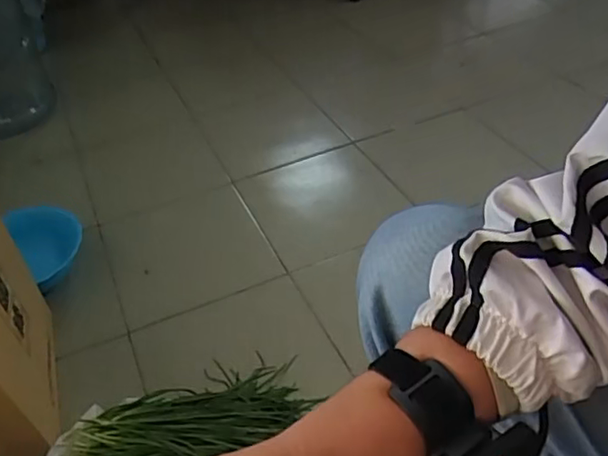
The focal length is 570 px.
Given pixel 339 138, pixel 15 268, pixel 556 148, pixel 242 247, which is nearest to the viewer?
pixel 15 268

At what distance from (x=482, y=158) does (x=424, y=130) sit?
14.7 cm

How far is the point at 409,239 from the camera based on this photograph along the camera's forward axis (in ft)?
1.39

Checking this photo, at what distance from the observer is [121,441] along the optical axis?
66.4cm

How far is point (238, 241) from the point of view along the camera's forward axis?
119.2 cm

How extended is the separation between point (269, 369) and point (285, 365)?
0.03 m

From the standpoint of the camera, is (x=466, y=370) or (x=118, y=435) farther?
(x=118, y=435)

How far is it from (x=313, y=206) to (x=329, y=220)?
0.05 meters

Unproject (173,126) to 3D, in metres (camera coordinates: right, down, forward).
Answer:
(-0.314, -0.244, 1.341)

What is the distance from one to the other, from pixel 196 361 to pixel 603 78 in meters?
1.31

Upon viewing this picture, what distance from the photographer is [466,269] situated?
334 millimetres

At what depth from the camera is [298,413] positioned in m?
0.82

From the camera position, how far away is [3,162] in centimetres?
132.5

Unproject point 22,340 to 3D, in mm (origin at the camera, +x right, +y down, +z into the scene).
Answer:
(-395, 158, 772)

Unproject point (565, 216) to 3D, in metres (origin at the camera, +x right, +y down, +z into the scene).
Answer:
(0.137, -0.006, 0.313)

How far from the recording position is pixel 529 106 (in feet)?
4.79

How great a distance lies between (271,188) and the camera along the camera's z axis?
124.1 centimetres

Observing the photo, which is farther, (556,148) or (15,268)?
(556,148)

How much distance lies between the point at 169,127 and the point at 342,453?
1105 millimetres

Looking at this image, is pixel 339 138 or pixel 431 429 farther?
pixel 339 138

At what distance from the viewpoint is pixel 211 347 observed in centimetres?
92.3

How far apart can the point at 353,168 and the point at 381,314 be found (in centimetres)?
86.5

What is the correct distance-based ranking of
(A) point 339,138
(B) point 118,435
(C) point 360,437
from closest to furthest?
(C) point 360,437 < (B) point 118,435 < (A) point 339,138
